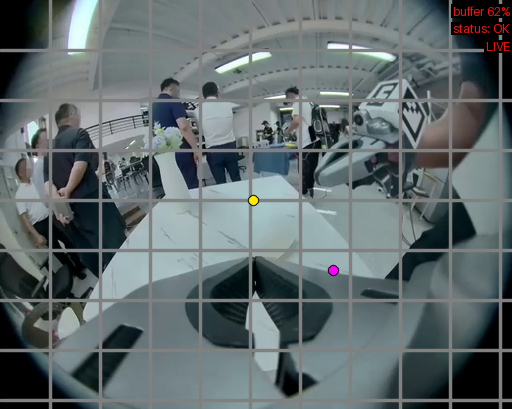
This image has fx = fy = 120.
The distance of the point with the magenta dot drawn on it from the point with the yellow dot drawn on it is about 35.7 centimeters.
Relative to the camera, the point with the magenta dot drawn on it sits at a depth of 20.3 centimeters.
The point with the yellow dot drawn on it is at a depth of 48.1 centimeters.
